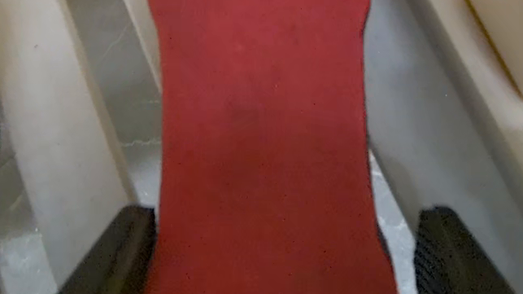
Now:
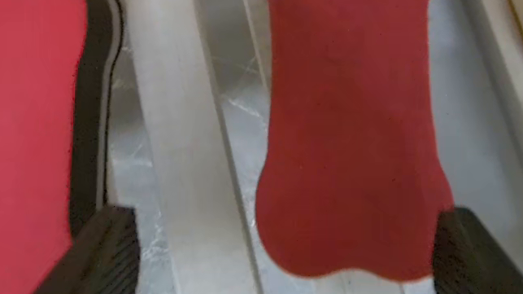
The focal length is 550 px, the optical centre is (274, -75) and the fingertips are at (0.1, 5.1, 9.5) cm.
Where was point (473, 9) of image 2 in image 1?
[426, 17]
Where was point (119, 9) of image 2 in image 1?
out of view
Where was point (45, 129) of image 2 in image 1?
out of view
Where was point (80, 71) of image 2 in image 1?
out of view
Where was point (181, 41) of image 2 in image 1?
[75, 128]
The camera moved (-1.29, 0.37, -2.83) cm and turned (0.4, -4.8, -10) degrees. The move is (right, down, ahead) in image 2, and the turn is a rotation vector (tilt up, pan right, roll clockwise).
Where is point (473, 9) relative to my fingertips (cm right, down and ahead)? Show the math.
In image 1: (426, 17)
Lens distortion: small
Corrected for the turn = (426, 17) rotated by (-0.4, 4.8, 10) degrees = (458, 53)
Shift in y = 53 - 9 = 44 px
Pixels from centre = 53 - (-75) = 128 px
Depth = (focal length * move down - pixels from centre * move ahead) / shift = (550 * 0.37 - 128 * (-2.83)) / 44 = (203.5 - (-362.24)) / 44 = 565.74 / 44 = 12.9 cm
Right of the camera ~ 4.7 cm
Down from the camera ~ 1.8 cm
From the fingertips = (right, down, depth) - fingertips = (4.7, 1.8, 12.9) - (0.1, 5.1, 9.5) = (4.6, -3.3, 3.4) cm
Would the fingertips close on that exact spot? no
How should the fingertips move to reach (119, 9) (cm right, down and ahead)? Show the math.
In image 1: out of view, so can't triangulate
Depth by eye ~ 14.4 cm
Right of the camera = (x - centre x) * depth / focal length = (119 - 274) * 14.4 / 550 = -4.1 cm
Down from the camera = (y - centre y) * depth / focal length = (9 - (-75)) * 14.4 / 550 = 2.2 cm
From the fingertips = (right, down, depth) - fingertips = (-4.1, 2.2, 14.4) - (0.1, 5.1, 9.5) = (-4.2, -2.9, 4.9) cm
Would the fingertips close on that exact spot? no
